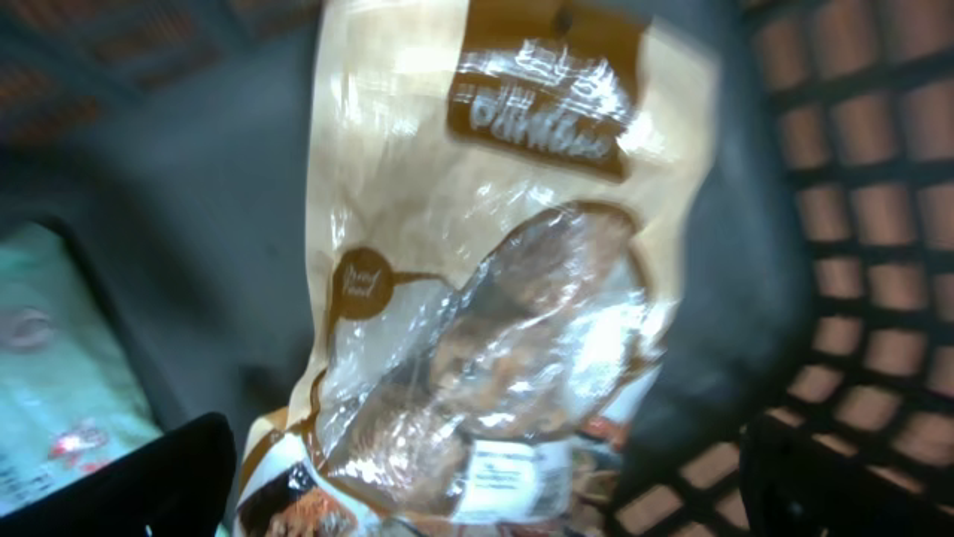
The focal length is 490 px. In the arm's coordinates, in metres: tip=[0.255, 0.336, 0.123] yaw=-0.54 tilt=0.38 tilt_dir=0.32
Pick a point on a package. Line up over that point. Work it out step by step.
Package: at (509, 169)
Going straight down, the gripper lands at: (421, 332)
Gap right in the image ~ 0.031 m
Gap up in the image ~ 0.056 m
Image right, in the arm's axes = (cos(yaw), sin(yaw)) = (cos(-0.54), sin(-0.54)) = (0.858, -0.514)
Image up, in the arm's axes = (-sin(yaw), cos(yaw)) = (0.514, 0.858)
Move = gap right * image right + gap up * image up = 0.031 * (0.858, -0.514) + 0.056 * (0.514, 0.858) = (0.055, 0.032) m
Goal = tip + move = (0.255, 0.336) + (0.055, 0.032) = (0.310, 0.368) m
Distance to move = sqrt(0.055**2 + 0.032**2) = 0.064 m
Already lined up (within 0.02 m)? 0.064 >= 0.02, so no
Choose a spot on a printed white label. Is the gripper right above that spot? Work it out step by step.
Printed white label: at (517, 485)
Going straight down, the gripper lands at: (421, 332)
Gap right in the image ~ 0.037 m
Gap up in the image ~ -0.064 m
Image right, in the arm's axes = (cos(yaw), sin(yaw)) = (cos(-0.54), sin(-0.54)) = (0.858, -0.514)
Image up, in the arm's axes = (-sin(yaw), cos(yaw)) = (0.514, 0.858)
Move = gap right * image right + gap up * image up = 0.037 * (0.858, -0.514) + (-0.064) * (0.514, 0.858) = (-0.001, -0.074) m
Goal = tip + move = (0.255, 0.336) + (-0.001, -0.074) = (0.254, 0.262) m
Distance to move = sqrt((-0.001)**2 + (-0.074)**2) = 0.074 m
Lined up (within 0.02 m)? 0.074 >= 0.02, so no
